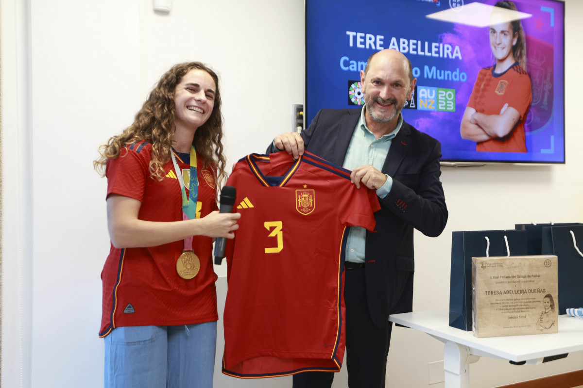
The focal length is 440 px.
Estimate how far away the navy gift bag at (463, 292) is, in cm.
152.4
